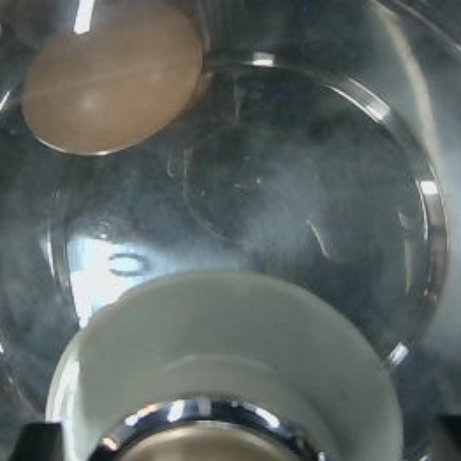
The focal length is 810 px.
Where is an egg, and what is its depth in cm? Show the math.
Position in the image: (106, 85)
Endpoints: (33, 134), (192, 24)
Size in pixels = √((192 − 33)² + (134 − 24)²) = 193 px
Actual size ≈ 6.0 cm
Depth = focal length × actual size / size in pixels = 810 × 6.0 / 193 = 25.2 cm
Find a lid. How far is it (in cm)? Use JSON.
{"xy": [329, 58], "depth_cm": 25.7}
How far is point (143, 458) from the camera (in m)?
0.129
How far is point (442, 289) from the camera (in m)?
0.273
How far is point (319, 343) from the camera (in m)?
0.149
